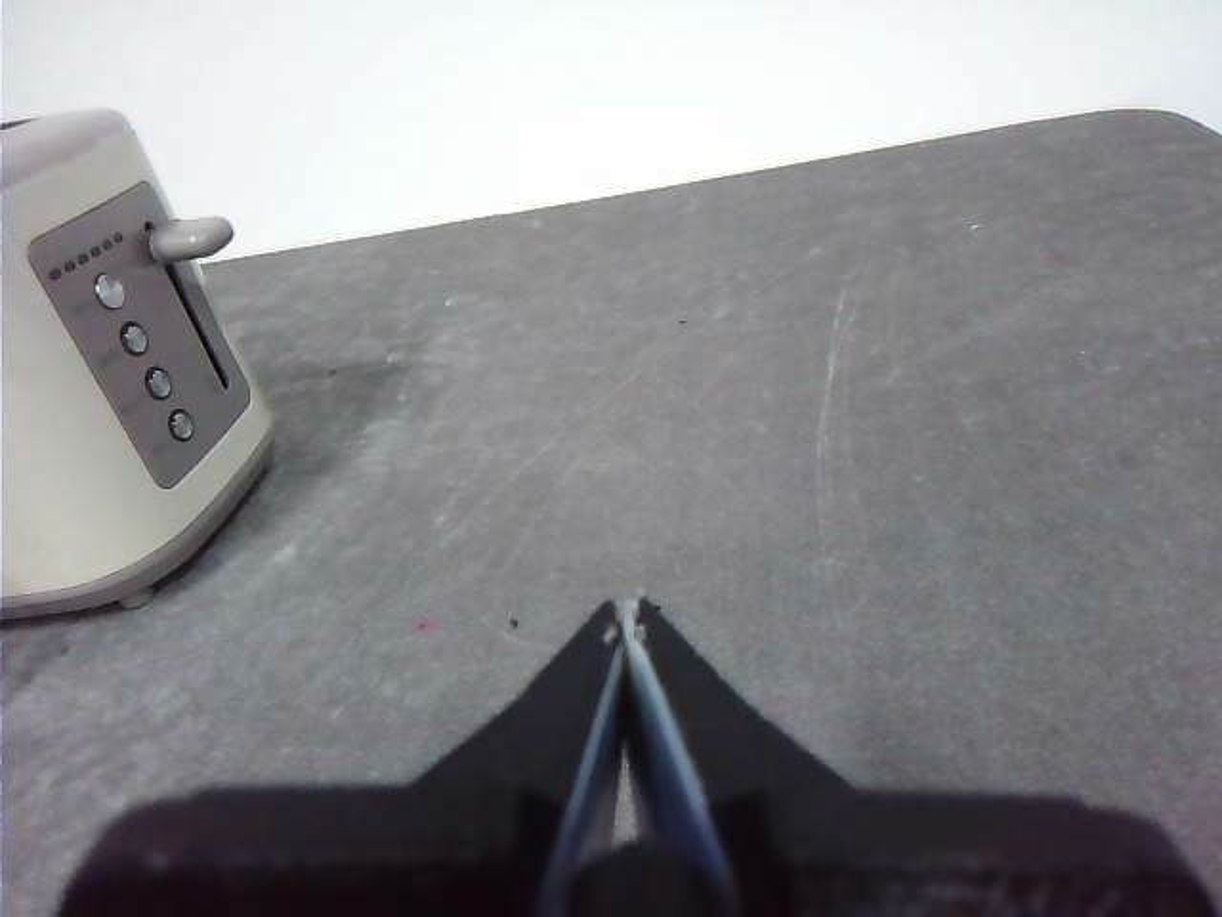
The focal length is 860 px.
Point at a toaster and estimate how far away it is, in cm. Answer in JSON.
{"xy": [138, 421], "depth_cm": 34.9}
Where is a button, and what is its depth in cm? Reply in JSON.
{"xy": [107, 287], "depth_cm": 33.8}
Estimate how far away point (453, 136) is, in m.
0.718
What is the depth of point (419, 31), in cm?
67.1
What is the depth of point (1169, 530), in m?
0.294
